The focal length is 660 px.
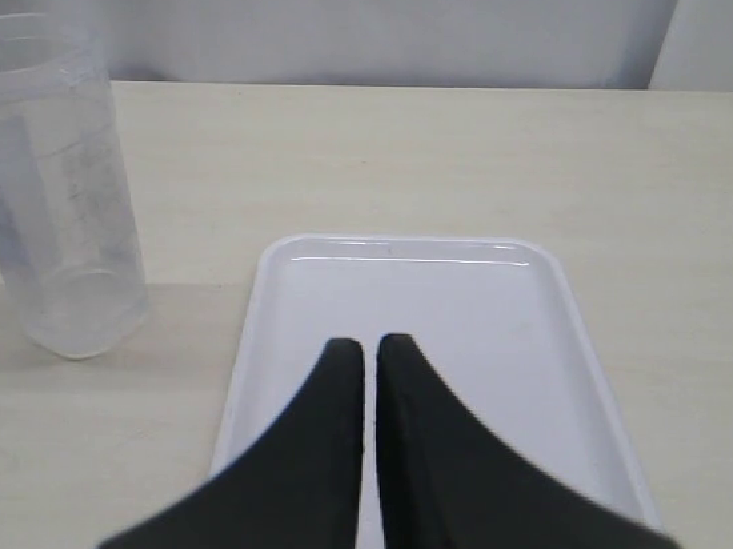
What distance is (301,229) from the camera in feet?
1.560

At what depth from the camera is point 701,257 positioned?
467 millimetres

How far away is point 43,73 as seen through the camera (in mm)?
269

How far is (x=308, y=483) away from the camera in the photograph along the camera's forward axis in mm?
70

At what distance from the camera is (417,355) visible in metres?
0.105

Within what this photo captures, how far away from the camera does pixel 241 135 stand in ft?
1.932

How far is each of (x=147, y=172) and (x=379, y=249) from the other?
0.710 feet

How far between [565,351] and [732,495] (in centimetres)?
10.3

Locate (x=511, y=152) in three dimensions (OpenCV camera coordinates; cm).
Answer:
(12.7, -10.8, 57.8)

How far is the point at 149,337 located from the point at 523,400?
214mm

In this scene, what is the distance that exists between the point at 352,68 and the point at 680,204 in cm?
34.8

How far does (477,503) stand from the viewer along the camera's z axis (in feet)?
0.215

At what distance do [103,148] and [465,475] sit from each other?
0.934 ft

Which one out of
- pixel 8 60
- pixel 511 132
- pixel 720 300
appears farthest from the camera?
pixel 511 132

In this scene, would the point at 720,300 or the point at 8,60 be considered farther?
the point at 720,300

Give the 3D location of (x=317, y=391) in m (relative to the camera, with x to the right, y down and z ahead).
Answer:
(-0.007, 0.016, 0.094)

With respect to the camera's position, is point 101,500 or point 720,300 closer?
point 101,500

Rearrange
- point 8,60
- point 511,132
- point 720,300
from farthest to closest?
1. point 511,132
2. point 720,300
3. point 8,60

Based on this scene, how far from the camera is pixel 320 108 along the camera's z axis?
63.6 cm

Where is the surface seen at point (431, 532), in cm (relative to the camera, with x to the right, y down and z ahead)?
(0.6, 2.2, 5.9)

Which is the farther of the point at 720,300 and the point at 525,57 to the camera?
the point at 525,57

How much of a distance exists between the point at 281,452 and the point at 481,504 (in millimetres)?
24

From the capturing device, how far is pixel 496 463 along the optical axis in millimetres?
75
